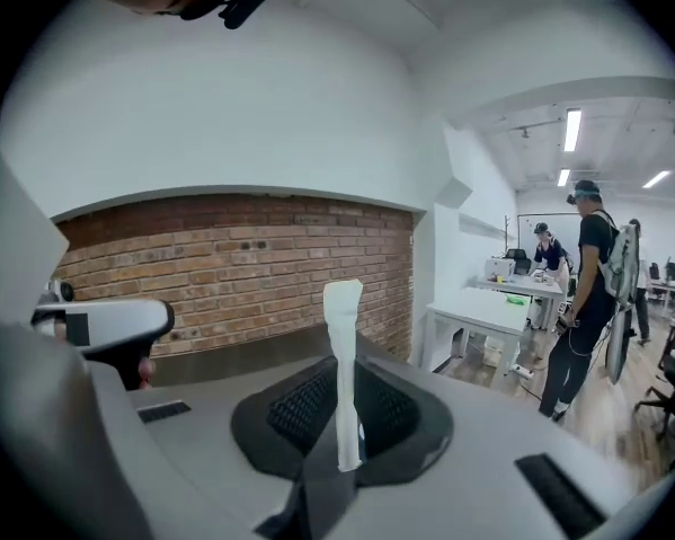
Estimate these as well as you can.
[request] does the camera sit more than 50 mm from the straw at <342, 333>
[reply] Yep
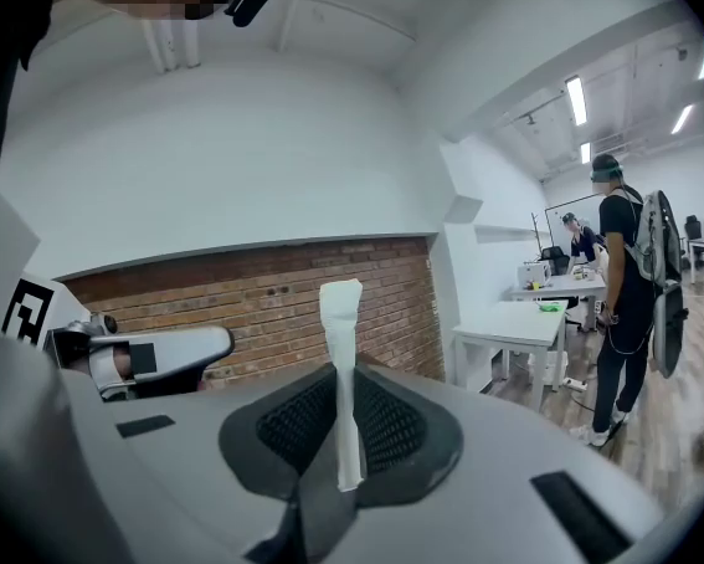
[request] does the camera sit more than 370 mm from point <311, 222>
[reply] Yep
